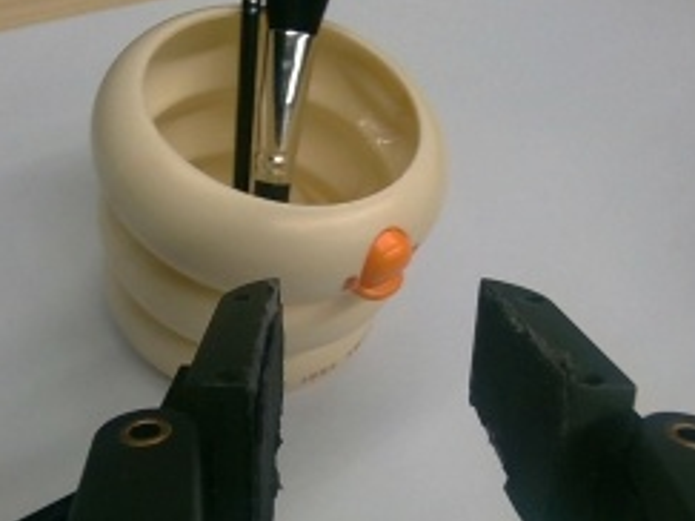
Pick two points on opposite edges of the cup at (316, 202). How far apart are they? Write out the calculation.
Physical size ~ 9.0 cm
Endpoints: (101, 182), (437, 214)
Size in the image = sqrt((437 - 101)**2 + (214 - 182)**2) = 338 px
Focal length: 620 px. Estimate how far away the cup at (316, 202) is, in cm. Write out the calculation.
Distance from the camera = focal length * physical size / size in the image = 620 * 9.0 / 338 = 16.5 cm
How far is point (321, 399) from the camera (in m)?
0.236
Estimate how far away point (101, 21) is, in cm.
31.8
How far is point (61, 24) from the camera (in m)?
0.309
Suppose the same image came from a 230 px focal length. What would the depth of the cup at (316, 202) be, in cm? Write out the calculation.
Distance from the camera = focal length * physical size / size in the image = 230 * 9.0 / 338 = 6.1 cm
